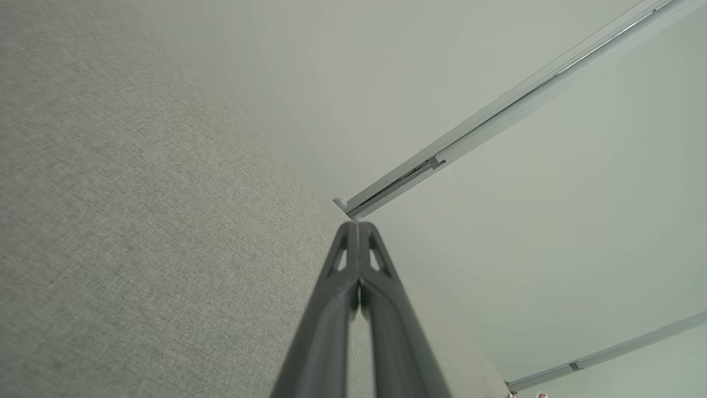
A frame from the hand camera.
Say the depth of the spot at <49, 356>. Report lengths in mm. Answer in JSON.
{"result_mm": 117}
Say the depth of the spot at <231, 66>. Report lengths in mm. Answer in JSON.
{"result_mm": 652}
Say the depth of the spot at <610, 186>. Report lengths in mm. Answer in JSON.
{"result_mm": 721}
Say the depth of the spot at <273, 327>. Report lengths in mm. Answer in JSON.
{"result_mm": 209}
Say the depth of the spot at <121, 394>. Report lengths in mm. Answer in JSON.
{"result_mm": 128}
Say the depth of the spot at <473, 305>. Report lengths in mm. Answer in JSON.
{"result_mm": 953}
